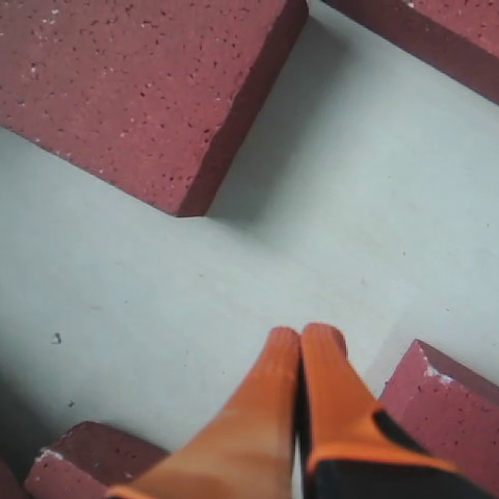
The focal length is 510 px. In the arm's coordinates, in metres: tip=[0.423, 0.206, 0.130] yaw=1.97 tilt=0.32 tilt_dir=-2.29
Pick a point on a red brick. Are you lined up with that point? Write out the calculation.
Red brick: pixel (95, 456)
Spot straight below the gripper: (338, 269)
Offset right in the image ~ -0.110 m
Offset up in the image ~ -0.087 m
Image right, in the arm's axes = (cos(yaw), sin(yaw)) = (cos(1.97), sin(1.97)) = (-0.389, 0.921)
Image up, in the arm's axes = (-sin(yaw), cos(yaw)) = (-0.921, -0.389)
Move = offset right * image right + offset up * image up = -0.110 * (-0.389, 0.921) + (-0.087) * (-0.921, -0.389) = (0.123, -0.067) m
Target = tip + move = (0.423, 0.206) + (0.123, -0.067) = (0.546, 0.139) m
Length of the move = sqrt(0.123**2 + (-0.067)**2) = 0.140 m
Lined up (within 0.02 m)? 0.140 >= 0.02, so no
